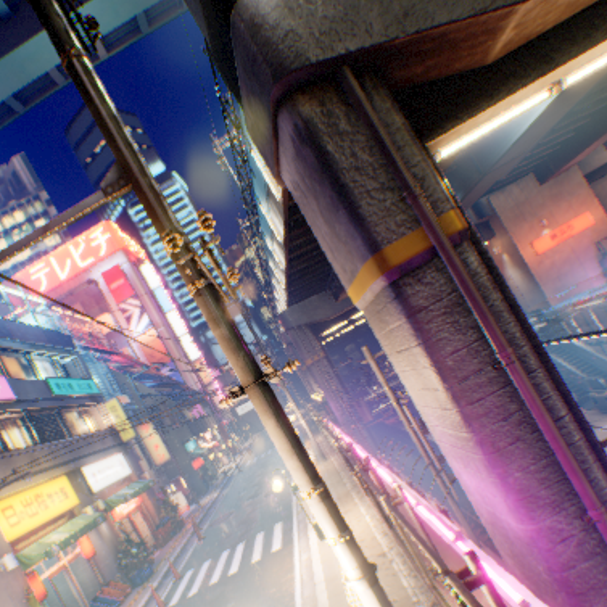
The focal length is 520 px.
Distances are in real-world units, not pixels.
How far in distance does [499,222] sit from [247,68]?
3553cm

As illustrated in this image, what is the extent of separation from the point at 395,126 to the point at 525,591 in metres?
6.73

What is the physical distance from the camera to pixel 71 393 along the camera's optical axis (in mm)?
24145

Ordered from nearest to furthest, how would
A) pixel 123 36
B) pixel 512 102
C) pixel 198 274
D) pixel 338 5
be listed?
pixel 198 274
pixel 338 5
pixel 512 102
pixel 123 36

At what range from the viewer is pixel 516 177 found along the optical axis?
40.9 metres

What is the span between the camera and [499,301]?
8186 millimetres

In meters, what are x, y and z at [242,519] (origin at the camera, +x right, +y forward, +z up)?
(-2.78, 21.73, -9.75)

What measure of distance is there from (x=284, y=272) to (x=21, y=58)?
619 inches

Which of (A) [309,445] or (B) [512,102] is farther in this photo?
(A) [309,445]

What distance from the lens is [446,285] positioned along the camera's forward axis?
818 cm

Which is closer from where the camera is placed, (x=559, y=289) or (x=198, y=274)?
(x=198, y=274)

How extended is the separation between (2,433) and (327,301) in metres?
26.5

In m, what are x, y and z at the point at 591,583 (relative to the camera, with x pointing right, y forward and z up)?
(4.21, 7.52, -4.17)

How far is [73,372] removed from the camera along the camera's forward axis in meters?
27.9

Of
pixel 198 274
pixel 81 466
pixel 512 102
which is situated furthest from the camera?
pixel 81 466

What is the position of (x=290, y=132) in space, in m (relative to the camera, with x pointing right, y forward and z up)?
(-0.28, 8.77, 2.61)

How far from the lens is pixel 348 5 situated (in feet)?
26.7

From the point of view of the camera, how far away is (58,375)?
25.6 metres

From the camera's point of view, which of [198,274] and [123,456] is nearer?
[198,274]

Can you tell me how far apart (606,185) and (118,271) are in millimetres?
49106

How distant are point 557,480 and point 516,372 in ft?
5.89

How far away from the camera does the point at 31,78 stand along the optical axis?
25.7 meters

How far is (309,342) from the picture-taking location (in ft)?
130
